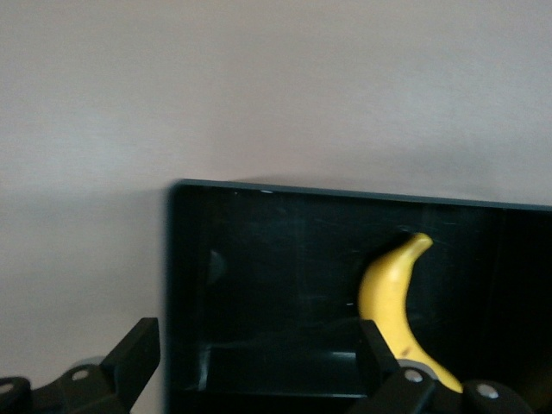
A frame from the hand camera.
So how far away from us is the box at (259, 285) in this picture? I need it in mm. 333 mm.
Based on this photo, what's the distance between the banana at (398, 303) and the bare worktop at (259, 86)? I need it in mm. 233 mm.
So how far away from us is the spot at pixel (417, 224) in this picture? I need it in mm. 329 mm.
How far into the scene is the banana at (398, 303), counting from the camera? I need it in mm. 302 mm.
